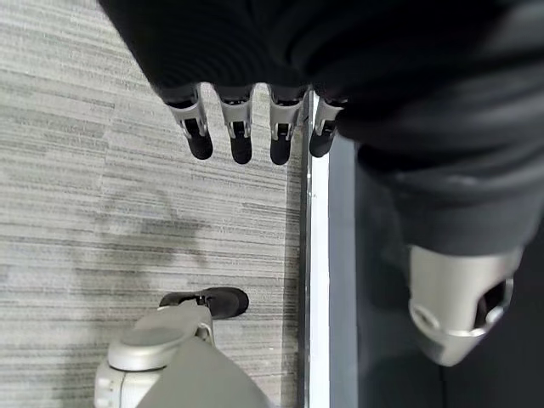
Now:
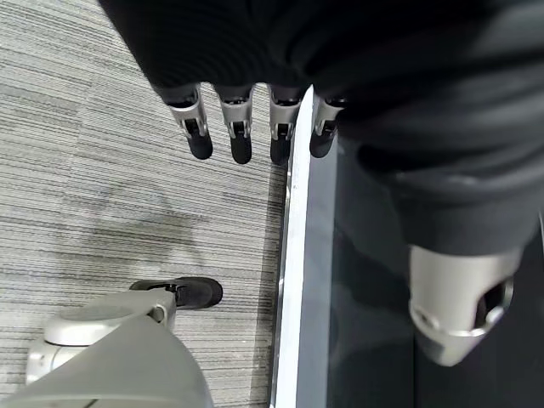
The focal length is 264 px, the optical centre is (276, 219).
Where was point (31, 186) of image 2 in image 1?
[65, 208]
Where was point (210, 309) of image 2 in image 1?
[237, 318]
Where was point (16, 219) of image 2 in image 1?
[52, 240]
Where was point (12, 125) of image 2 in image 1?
[43, 150]
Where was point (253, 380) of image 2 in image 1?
[283, 386]
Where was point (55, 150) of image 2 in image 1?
[85, 171]
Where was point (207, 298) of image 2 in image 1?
[234, 308]
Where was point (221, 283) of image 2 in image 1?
[246, 292]
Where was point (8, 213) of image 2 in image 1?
[45, 235]
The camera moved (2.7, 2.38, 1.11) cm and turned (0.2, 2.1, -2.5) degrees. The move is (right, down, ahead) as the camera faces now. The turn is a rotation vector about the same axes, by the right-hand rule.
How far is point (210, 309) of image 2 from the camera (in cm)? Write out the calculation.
Same point in image 1: (237, 318)
Lens distortion: small
Corrected for the turn = (237, 318) rotated by (-0.2, -2.1, 2.5) degrees = (223, 318)
Parallax in x = 223 − 210 = 13 px
Pixels from centre = 223 − 276 = -53 px
Depth = (focal length × move right − pixels from centre × move ahead) ÷ parallax = (264 × 2.7 − (-53) × 1.11) ÷ 13 = (712.8 − (-58.83)) ÷ 13 = 771.63 ÷ 13 = 59.4 cm
